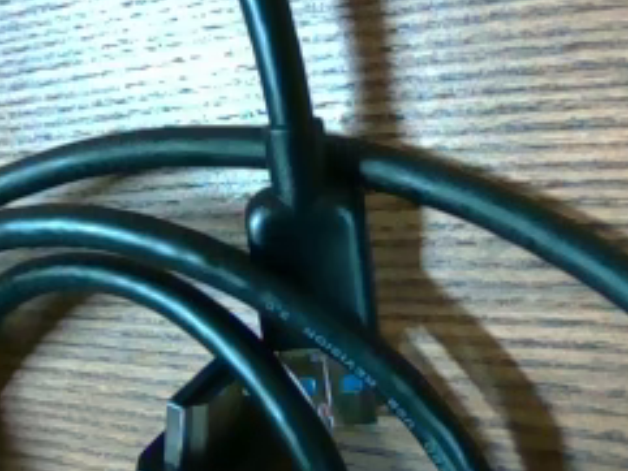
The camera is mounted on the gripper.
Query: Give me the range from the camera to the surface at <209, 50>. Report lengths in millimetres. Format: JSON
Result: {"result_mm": 121}
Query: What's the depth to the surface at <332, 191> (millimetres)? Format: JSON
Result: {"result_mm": 106}
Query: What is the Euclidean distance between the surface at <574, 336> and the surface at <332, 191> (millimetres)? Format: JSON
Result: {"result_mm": 34}
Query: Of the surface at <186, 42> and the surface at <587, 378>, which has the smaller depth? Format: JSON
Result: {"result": "surface at <587, 378>"}
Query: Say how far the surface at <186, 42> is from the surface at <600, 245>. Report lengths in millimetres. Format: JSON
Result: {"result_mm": 64}
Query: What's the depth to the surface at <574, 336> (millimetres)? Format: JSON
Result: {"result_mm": 101}
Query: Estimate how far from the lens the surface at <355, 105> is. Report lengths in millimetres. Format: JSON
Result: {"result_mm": 112}
